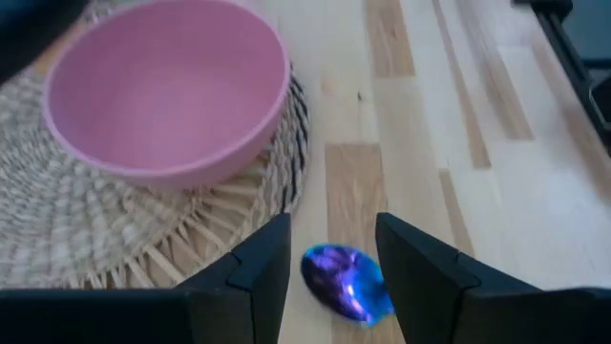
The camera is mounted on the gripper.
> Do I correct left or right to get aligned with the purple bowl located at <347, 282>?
Right!
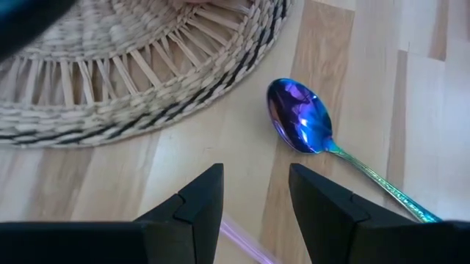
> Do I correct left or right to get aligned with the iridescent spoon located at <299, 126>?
Right!
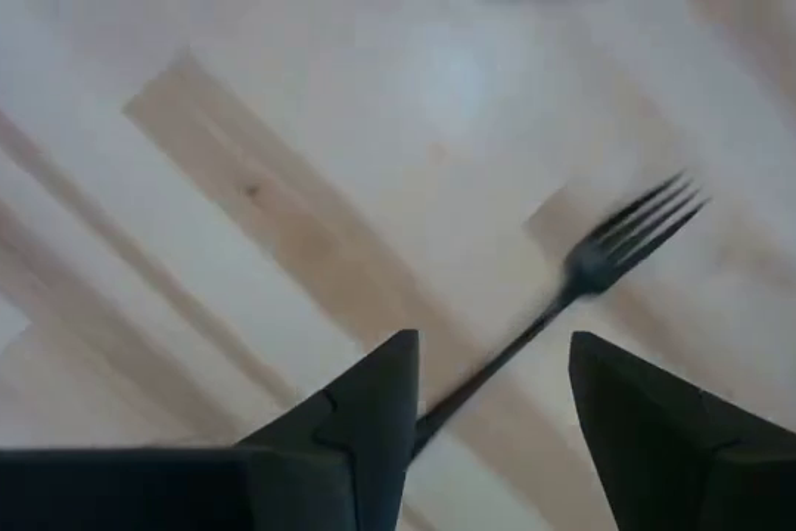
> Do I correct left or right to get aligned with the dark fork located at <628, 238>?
Right!
